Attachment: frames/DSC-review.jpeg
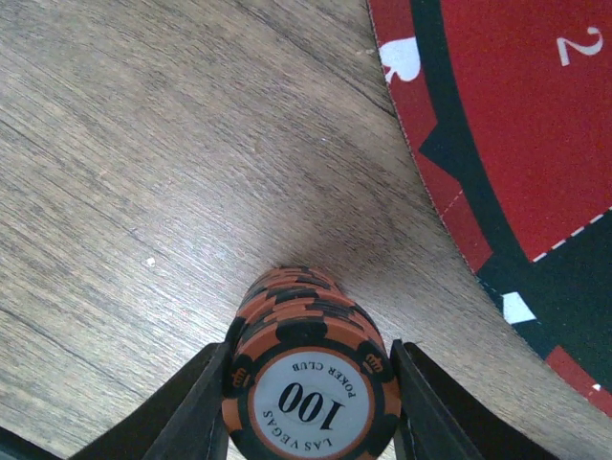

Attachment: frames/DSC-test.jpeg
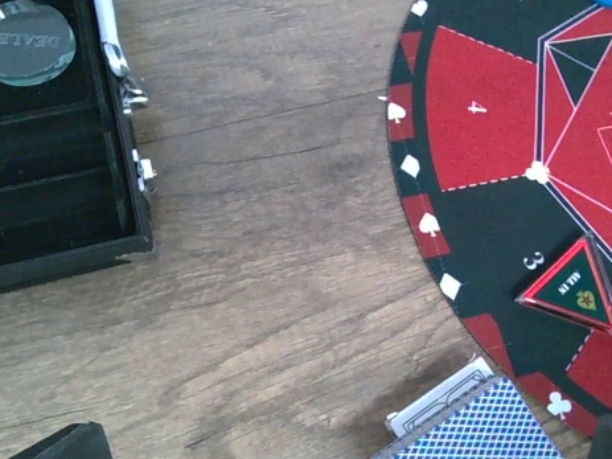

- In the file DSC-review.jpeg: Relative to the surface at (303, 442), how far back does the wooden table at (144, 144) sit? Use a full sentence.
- Relative to the camera, the wooden table at (144, 144) is deeper than the surface at (303, 442) by 4.6 centimetres.
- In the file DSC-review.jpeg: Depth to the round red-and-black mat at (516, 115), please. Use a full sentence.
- The image puts the round red-and-black mat at (516, 115) at a depth of 12.1 centimetres.
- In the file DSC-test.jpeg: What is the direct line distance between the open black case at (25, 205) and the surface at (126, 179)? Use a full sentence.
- The open black case at (25, 205) and the surface at (126, 179) are 6.3 centimetres apart.
